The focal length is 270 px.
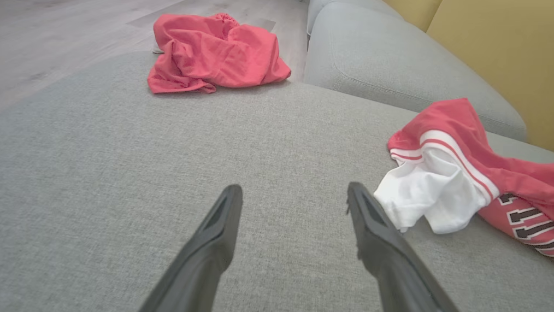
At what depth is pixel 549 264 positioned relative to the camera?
201 millimetres

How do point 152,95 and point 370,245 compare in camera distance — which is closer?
point 370,245

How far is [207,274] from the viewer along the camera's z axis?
0.234 ft

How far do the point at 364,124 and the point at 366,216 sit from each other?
0.266m

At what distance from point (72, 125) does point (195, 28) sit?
199 millimetres

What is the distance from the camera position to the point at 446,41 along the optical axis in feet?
3.939

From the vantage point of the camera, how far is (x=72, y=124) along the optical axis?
0.805 feet

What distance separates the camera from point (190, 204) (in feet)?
0.634

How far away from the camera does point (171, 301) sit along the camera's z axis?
5.9cm

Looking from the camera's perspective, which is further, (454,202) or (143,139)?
(143,139)

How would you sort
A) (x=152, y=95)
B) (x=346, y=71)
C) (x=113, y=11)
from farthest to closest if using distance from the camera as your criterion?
(x=113, y=11) > (x=346, y=71) > (x=152, y=95)

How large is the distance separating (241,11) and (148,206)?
8.060ft

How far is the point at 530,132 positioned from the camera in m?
0.664

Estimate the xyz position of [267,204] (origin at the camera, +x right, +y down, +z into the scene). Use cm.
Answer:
(-0.7, 3.7, 20.3)

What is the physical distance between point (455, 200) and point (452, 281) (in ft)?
0.197

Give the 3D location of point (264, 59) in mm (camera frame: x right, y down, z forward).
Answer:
(-16, -128, 362)

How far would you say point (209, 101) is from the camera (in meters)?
0.307

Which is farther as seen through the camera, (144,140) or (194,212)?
(144,140)

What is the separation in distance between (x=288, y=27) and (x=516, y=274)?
231.0 centimetres

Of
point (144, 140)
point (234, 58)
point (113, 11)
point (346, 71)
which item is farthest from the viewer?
point (113, 11)

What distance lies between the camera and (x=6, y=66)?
0.973 metres

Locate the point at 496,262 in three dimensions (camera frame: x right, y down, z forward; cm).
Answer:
(17.5, 8.5, 19.4)

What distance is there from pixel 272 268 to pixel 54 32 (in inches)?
63.66
